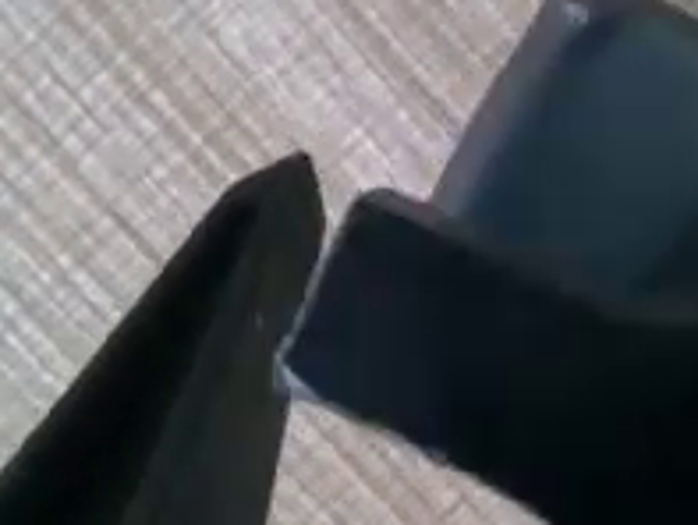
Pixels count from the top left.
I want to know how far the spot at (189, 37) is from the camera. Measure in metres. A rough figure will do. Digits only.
0.18

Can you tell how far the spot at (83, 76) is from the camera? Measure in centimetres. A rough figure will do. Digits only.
19

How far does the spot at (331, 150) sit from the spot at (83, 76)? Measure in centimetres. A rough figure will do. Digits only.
4

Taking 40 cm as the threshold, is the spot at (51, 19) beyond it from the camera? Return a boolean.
False

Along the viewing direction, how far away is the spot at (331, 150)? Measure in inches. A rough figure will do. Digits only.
7

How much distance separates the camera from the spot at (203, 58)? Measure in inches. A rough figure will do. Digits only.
7

